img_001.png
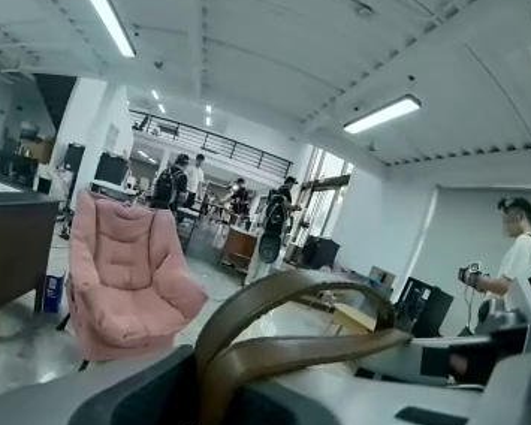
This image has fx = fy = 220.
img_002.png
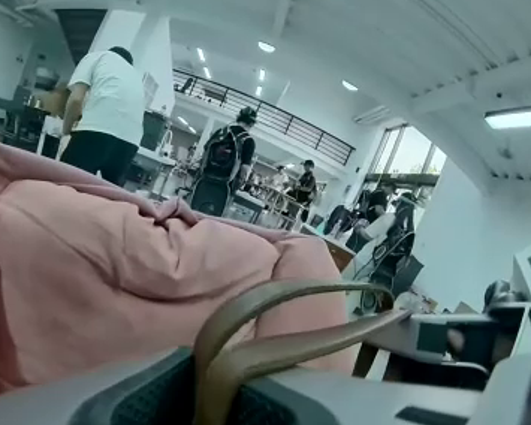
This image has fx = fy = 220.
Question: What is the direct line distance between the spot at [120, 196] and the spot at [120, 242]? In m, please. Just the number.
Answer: 0.06

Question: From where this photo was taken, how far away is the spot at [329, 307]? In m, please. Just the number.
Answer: 0.36

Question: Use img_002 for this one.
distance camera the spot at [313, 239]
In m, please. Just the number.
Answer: 0.43

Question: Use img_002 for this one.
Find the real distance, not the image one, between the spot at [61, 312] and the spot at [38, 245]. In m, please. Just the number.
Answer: 0.06

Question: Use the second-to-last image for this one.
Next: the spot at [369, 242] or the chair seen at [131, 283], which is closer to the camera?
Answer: chair seen at [131, 283]

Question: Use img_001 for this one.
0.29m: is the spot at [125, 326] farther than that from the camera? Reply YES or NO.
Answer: YES

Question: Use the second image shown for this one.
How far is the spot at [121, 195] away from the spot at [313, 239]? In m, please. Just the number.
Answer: 0.33

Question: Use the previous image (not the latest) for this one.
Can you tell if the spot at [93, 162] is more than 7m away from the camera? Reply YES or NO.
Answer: NO

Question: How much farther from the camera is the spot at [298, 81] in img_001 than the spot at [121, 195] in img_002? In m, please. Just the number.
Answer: 2.62

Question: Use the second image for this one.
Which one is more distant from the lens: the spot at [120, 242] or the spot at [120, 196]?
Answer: spot at [120, 196]

